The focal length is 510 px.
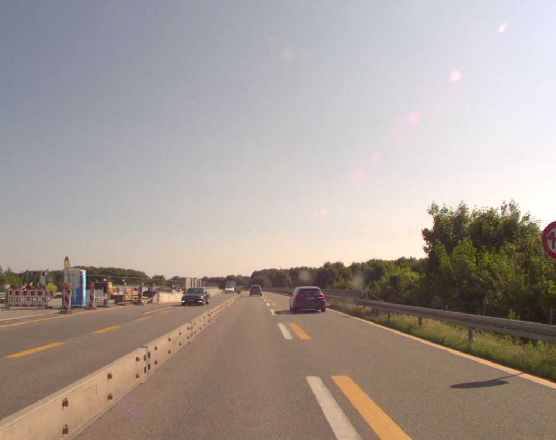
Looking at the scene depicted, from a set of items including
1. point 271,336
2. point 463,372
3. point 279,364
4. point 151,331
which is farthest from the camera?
point 151,331

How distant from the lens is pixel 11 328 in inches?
675

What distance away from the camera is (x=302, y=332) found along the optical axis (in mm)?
16264

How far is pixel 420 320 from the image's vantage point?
17.0 m

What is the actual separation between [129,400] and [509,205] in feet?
87.3

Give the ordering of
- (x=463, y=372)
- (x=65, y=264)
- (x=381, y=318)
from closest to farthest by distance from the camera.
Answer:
1. (x=463, y=372)
2. (x=381, y=318)
3. (x=65, y=264)

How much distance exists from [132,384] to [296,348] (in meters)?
5.51

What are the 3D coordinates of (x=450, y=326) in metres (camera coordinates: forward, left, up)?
(15.56, -5.25, -3.25)

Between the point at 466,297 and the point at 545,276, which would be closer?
the point at 545,276

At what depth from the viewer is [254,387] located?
756cm

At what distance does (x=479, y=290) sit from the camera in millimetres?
21248

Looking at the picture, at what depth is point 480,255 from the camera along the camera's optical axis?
87.1ft

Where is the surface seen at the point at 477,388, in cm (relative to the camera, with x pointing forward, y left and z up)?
(742, -293, -245)

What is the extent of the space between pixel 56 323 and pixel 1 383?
12626mm

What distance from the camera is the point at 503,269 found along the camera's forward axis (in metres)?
20.8

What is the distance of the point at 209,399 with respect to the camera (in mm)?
6687

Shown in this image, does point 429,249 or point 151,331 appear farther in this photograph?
point 429,249

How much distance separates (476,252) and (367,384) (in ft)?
67.6

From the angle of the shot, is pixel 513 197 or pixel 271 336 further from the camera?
pixel 513 197

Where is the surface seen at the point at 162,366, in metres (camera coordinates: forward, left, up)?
(9.66, 2.27, -2.84)

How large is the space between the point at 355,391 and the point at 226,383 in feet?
6.63

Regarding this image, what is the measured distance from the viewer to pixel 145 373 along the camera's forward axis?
8.16 m

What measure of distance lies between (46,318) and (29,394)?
16.4m
